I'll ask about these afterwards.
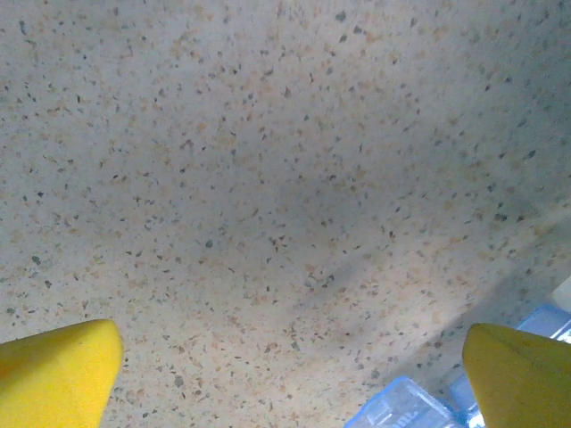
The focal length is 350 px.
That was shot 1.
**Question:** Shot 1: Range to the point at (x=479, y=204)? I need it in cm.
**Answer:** 14.1 centimeters

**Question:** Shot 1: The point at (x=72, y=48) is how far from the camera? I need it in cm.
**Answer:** 15.1 centimeters

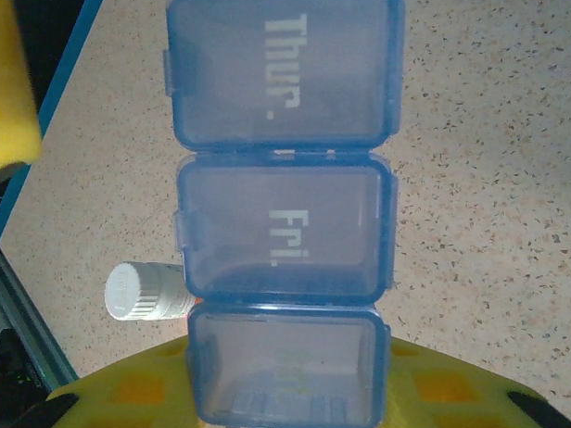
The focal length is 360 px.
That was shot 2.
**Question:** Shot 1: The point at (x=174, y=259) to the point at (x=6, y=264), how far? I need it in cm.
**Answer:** 7.9 centimeters

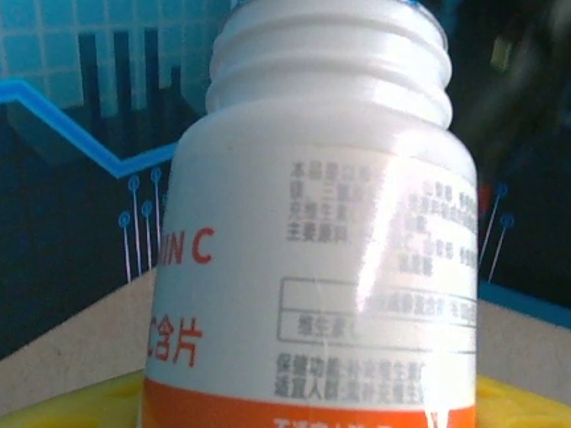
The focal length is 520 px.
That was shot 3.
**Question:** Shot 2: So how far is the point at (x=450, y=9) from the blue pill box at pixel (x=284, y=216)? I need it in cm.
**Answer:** 26.3 centimeters

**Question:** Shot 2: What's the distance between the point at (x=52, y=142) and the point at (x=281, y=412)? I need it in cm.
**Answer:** 58.3 centimeters

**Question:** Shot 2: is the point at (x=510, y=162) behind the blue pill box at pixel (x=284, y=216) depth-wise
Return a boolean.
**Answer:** True

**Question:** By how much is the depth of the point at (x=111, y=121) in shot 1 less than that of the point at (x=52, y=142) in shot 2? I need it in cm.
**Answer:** 37.3 centimeters

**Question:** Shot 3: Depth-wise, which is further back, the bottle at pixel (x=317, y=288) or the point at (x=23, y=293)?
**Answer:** The point at (x=23, y=293)

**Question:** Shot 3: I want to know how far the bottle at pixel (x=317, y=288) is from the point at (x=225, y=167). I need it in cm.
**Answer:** 1.7 centimeters

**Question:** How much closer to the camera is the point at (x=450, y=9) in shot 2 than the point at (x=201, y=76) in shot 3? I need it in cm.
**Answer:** 39.9 centimeters

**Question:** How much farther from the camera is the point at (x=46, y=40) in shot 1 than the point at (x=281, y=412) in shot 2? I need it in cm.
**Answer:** 8.0 centimeters

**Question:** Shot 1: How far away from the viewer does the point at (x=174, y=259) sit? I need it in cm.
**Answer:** 15.1 centimeters

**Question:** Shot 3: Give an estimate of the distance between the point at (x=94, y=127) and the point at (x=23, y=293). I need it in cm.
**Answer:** 17.8 centimeters

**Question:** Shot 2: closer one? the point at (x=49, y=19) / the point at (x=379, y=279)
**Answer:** The point at (x=379, y=279)

